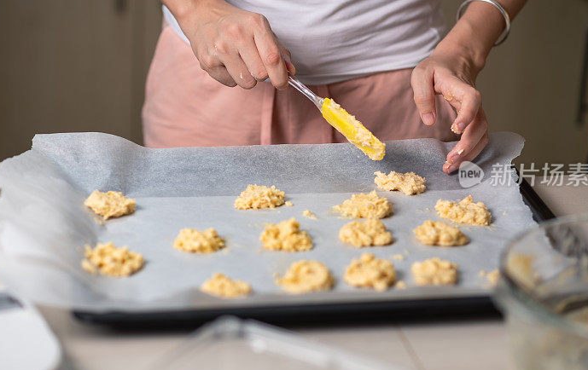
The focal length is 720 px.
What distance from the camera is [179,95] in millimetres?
1375

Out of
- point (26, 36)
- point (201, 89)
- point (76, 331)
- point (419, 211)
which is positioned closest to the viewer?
point (76, 331)

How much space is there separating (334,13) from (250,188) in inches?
15.0

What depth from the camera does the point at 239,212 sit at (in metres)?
1.08

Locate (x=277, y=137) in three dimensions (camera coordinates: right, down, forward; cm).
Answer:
(-3, -9, 134)

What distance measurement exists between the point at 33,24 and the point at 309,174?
1.66 metres

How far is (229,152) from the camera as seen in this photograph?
1201 mm

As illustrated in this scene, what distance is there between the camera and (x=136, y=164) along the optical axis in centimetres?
118

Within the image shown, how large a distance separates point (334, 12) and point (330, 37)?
0.14 feet

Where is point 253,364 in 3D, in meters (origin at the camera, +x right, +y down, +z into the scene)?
(-0.03, 0.15, 0.60)

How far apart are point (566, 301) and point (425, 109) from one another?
19.6 inches

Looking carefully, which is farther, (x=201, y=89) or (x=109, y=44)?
(x=109, y=44)

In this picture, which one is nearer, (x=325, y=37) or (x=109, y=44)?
(x=325, y=37)

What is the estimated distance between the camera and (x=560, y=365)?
1.95 ft

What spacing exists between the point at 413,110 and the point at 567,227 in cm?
63

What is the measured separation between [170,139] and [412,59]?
483mm

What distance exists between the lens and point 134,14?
2566 millimetres

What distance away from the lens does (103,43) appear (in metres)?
2.58

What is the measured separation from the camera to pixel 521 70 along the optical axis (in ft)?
9.35

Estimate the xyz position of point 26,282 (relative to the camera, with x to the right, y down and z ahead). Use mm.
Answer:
(-285, 104, 775)

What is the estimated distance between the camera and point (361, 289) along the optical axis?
844 millimetres

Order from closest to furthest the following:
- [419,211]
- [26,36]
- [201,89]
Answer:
[419,211] → [201,89] → [26,36]

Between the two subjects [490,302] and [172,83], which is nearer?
[490,302]
